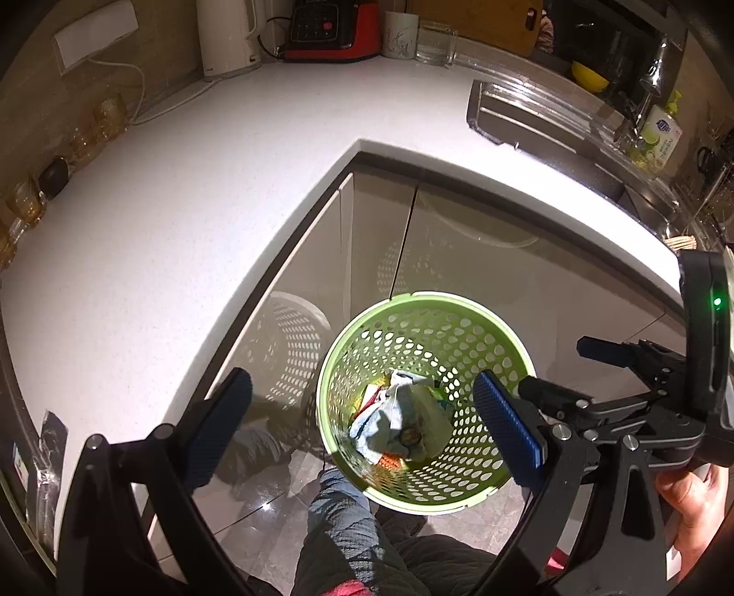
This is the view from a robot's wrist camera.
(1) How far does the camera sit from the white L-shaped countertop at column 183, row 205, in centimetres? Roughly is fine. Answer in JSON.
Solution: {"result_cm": 21}
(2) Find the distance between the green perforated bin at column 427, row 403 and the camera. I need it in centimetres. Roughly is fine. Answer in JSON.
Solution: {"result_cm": 46}
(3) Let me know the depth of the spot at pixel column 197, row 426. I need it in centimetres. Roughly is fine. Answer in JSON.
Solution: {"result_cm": 7}
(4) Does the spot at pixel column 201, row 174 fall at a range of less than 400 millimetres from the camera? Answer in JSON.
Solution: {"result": true}
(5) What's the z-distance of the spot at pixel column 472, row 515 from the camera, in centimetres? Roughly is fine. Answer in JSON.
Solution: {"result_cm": 72}
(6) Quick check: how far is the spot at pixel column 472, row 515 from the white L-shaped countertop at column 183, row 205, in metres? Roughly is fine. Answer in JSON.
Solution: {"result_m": 1.13}
